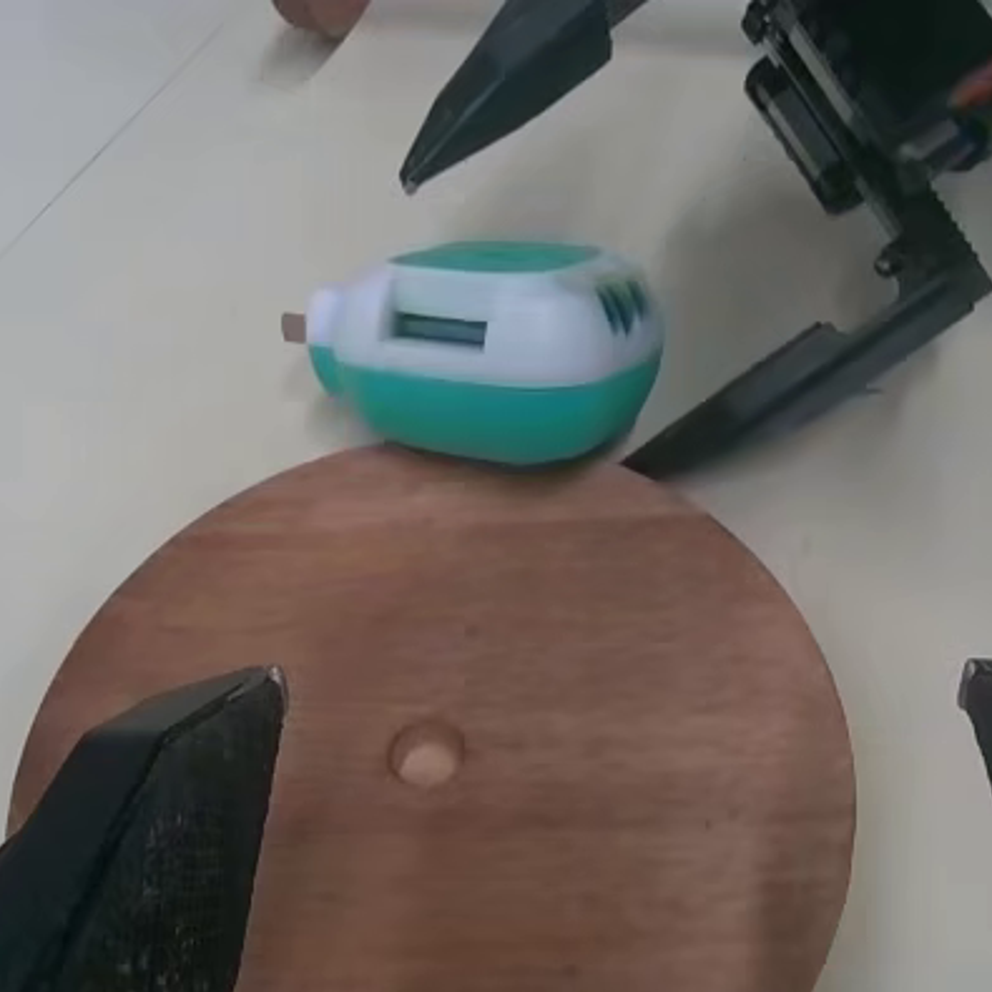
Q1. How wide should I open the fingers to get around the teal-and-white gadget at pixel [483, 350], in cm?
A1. 4.4 cm

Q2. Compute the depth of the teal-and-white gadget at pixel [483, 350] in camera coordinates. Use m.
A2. 0.185 m

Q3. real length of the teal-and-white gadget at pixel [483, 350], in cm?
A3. 7.3 cm

